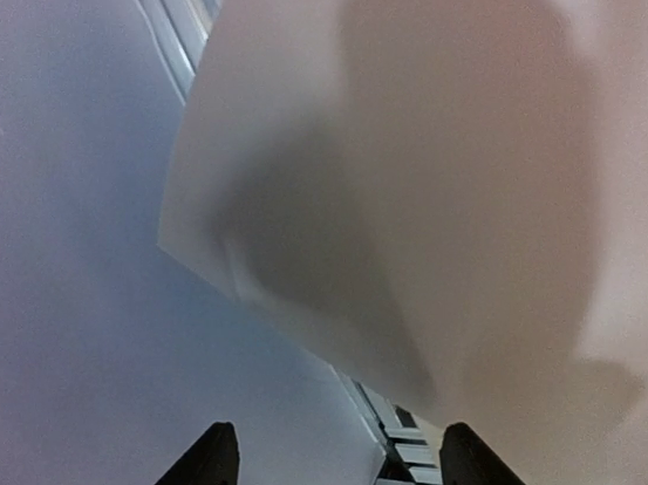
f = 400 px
What's the additional depth of point (403, 246) compared with point (593, 157)? Use centimeters. Roughly is fine. Return JSON.
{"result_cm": 3}
Please verify whether the lens is less than 5 cm from point (9, 387). Return JSON.
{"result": false}
Which is nearer in depth, point (176, 193) or point (533, 89)? Return JSON.
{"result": "point (533, 89)"}
Could you estimate how far point (171, 345) is from the camera? Use centimeters. Roughly is fine. Return JSON.
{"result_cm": 13}
